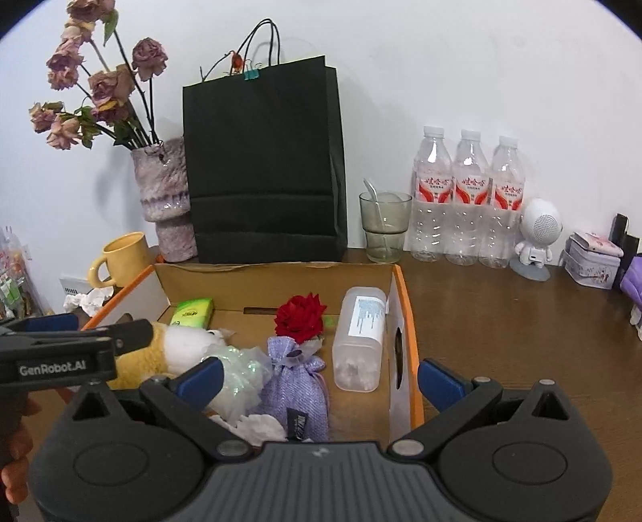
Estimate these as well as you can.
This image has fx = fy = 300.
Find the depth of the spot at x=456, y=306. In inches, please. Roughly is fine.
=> 15 in.
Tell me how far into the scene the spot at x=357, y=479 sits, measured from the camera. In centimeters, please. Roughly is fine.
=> 5 cm.
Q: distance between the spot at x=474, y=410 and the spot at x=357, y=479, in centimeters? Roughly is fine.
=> 4 cm.
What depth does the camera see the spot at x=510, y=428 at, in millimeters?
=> 55 mm.
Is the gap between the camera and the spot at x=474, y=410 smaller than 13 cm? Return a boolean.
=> True
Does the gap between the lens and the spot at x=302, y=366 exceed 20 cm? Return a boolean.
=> True
